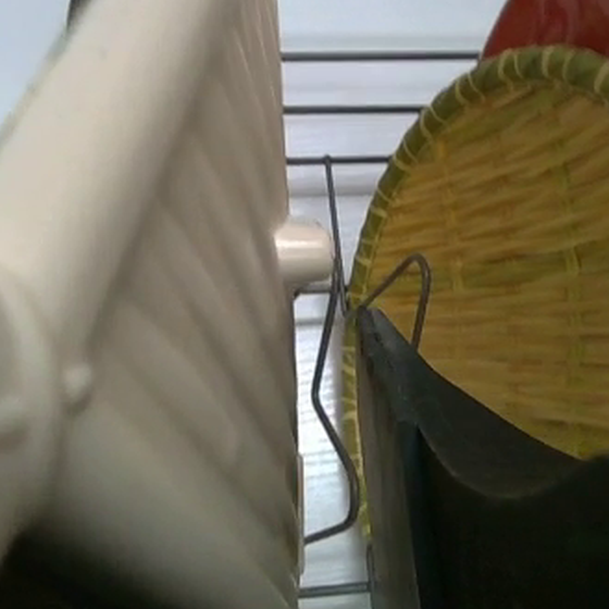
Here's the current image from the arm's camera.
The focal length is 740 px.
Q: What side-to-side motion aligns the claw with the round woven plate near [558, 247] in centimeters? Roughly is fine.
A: right by 7 cm
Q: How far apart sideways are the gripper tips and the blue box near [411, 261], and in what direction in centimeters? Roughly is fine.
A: not in the image
